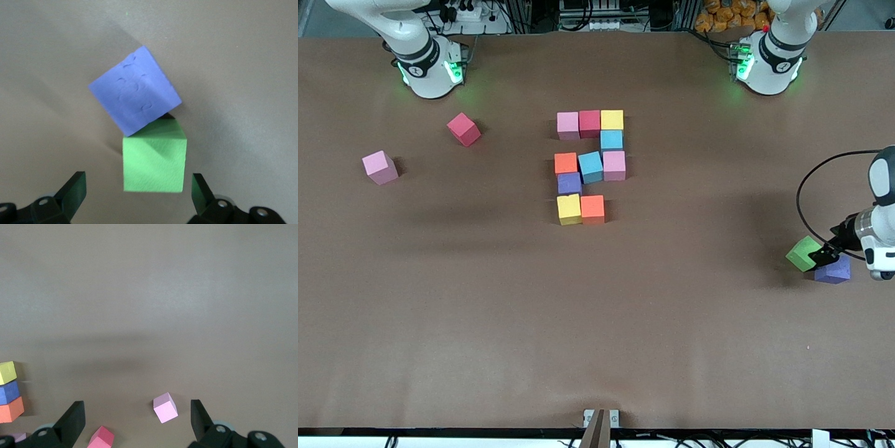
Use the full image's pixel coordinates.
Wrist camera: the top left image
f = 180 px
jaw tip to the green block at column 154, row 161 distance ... 0.025m
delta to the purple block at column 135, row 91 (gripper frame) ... left: 0.003m; up: 0.082m; forward: 0.000m
